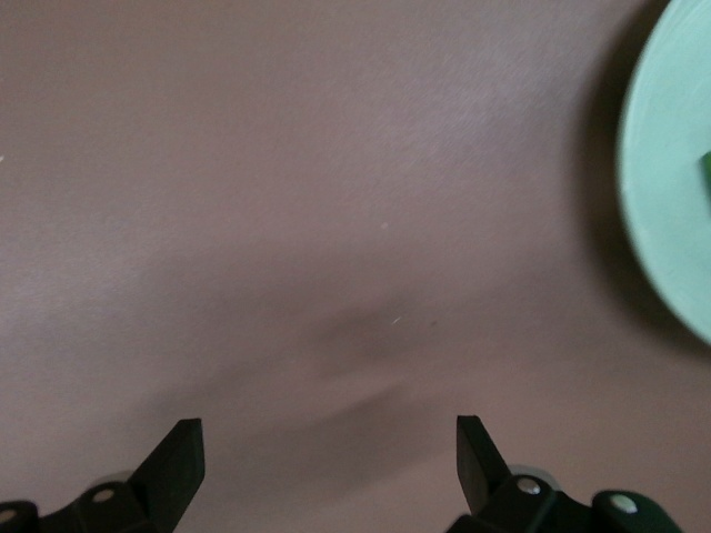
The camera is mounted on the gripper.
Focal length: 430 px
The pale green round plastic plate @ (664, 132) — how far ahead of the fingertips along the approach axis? 1.6 in
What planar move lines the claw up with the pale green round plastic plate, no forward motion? 5.9 in to the right, 4.6 in up
